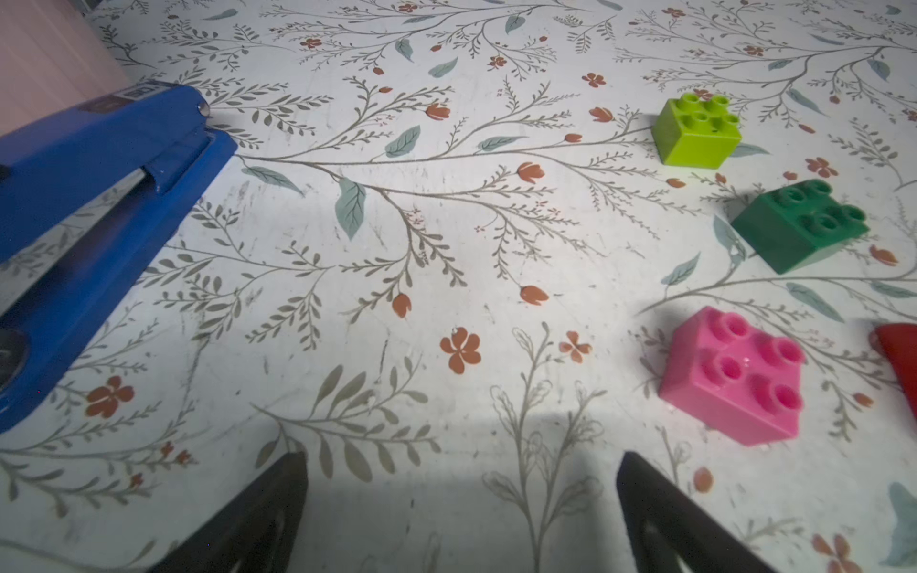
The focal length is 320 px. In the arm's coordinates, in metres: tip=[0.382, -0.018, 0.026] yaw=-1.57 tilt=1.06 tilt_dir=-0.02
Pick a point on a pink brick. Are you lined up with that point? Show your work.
Pink brick: at (730, 380)
Where the gripper would land if lowered vertically: (456, 471)
Offset right in the image ≈ 0.085 m
Offset up in the image ≈ 0.021 m
Image right, in the arm's axes = (cos(yaw), sin(yaw)) = (cos(-1.57), sin(-1.57)) = (0.001, -1.000)
Image up, in the arm's axes = (-sin(yaw), cos(yaw)) = (1.000, 0.001)
Move = offset right × image right + offset up × image up = 0.085 × (0.001, -1.000) + 0.021 × (1.000, 0.001) = (0.021, -0.085) m
New position = tip + move = (0.382, -0.018) + (0.021, -0.085) = (0.403, -0.103) m
Length of the move = √(0.021² + (-0.085)²) = 0.088 m
Lined up (within 0.02 m)? 0.088 ≥ 0.02, so no
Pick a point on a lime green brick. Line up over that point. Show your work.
Lime green brick: at (695, 130)
Where the gripper would land if lowered vertically: (456, 471)
Offset right in the image ≈ 0.127 m
Offset up in the image ≈ 0.148 m
Image right, in the arm's axes = (cos(yaw), sin(yaw)) = (cos(-1.57), sin(-1.57)) = (0.001, -1.000)
Image up, in the arm's axes = (-sin(yaw), cos(yaw)) = (1.000, 0.001)
Move = offset right × image right + offset up × image up = 0.127 × (0.001, -1.000) + 0.148 × (1.000, 0.001) = (0.148, -0.127) m
New position = tip + move = (0.382, -0.018) + (0.148, -0.127) = (0.530, -0.145) m
Length of the move = √(0.148² + (-0.127)²) = 0.195 m
Lined up before moving (within 0.02 m)? 0.195 ≥ 0.02, so no
